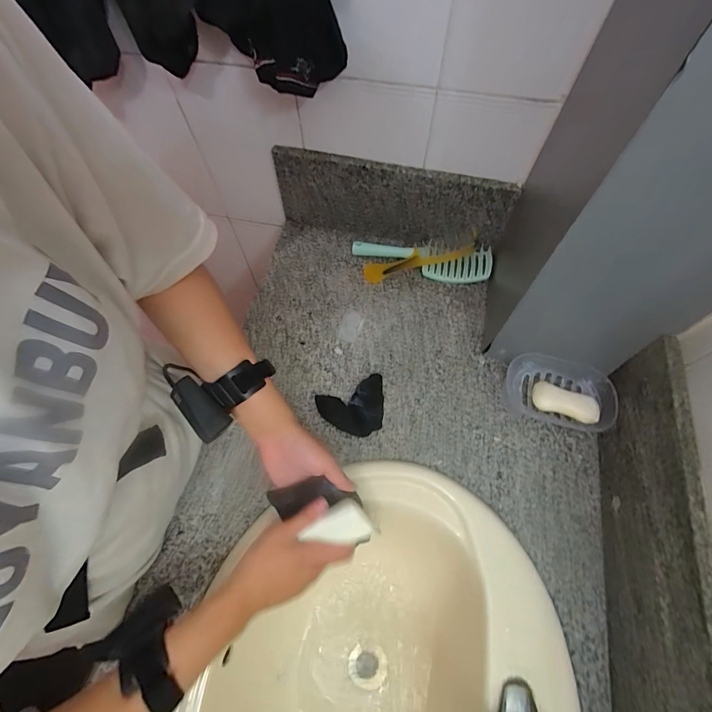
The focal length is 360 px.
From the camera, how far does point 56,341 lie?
0.216 metres

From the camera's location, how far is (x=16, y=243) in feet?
0.622

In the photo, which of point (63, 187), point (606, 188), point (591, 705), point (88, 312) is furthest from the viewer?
point (591, 705)

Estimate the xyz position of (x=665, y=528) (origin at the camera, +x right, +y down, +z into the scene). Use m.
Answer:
(0.335, 0.187, 0.391)

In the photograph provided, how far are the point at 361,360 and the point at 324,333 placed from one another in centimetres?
8.0

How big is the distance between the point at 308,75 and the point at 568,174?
1.319 feet

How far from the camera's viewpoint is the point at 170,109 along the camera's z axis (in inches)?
22.95

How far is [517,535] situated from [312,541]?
0.278 metres

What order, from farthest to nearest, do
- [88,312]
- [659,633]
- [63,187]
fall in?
[659,633] → [88,312] → [63,187]

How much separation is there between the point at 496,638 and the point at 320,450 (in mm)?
310

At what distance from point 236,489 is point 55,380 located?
1.110ft

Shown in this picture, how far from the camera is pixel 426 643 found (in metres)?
0.520

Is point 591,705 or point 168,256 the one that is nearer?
point 168,256

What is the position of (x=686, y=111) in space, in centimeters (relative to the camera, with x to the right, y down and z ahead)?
(22.4, -16.6, 24.4)

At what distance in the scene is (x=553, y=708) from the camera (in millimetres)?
405

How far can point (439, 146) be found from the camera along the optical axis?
1.898ft

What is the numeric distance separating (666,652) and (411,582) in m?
0.302

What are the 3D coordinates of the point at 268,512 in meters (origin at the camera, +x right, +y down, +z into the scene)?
(-0.120, 0.215, 0.495)

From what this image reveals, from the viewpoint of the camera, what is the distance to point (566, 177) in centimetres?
55.3

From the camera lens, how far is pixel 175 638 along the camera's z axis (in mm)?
324

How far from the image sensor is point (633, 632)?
40.4 cm

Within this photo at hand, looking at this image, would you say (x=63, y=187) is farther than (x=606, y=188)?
No

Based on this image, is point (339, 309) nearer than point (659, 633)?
No
